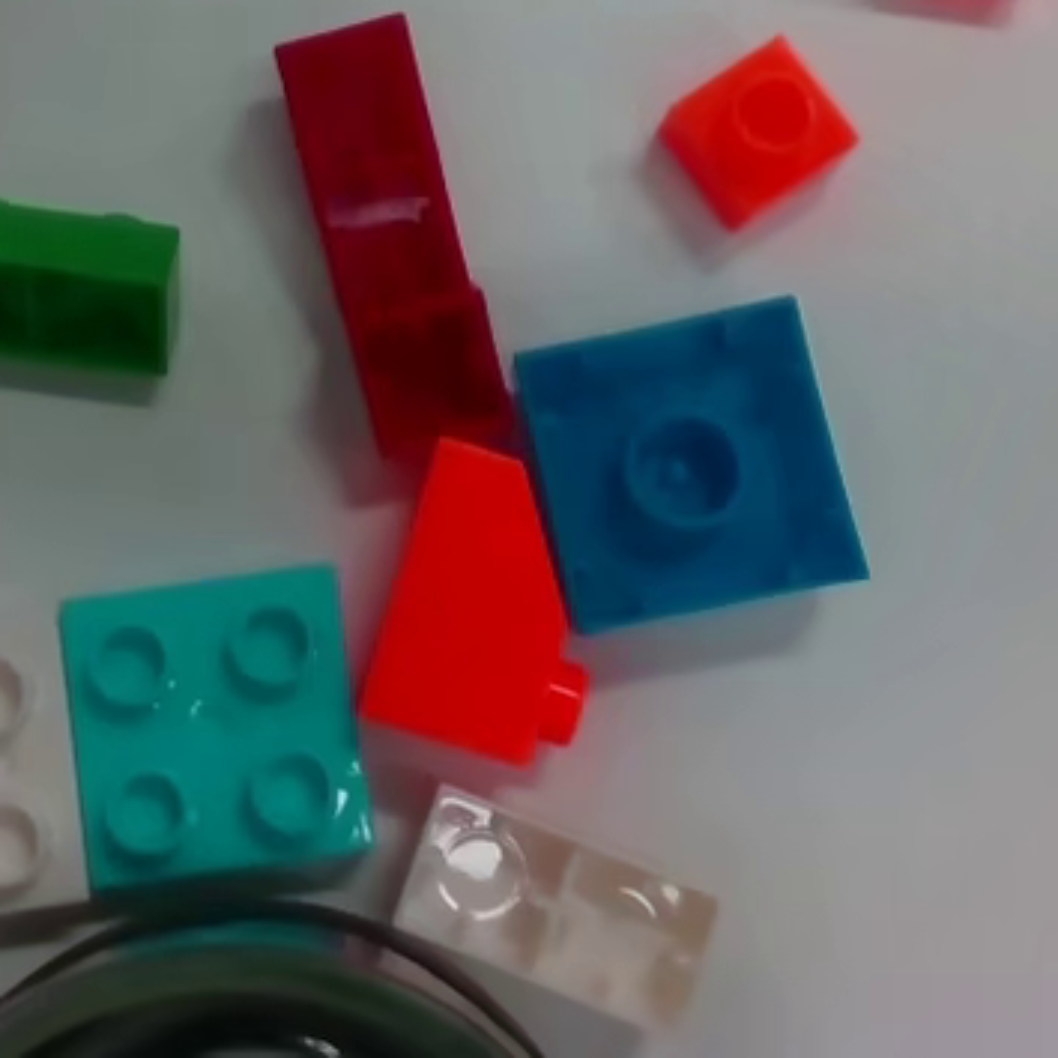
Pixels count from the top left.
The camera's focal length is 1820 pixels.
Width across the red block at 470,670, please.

0.019 m

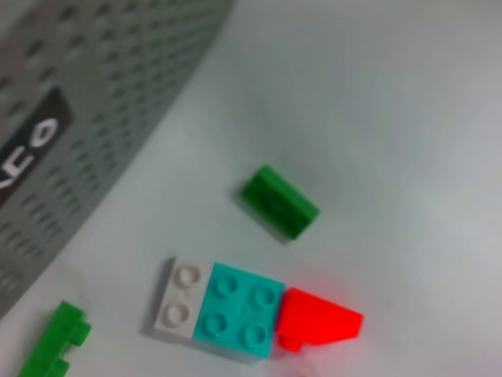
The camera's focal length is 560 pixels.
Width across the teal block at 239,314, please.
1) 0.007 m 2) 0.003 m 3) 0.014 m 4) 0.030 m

4

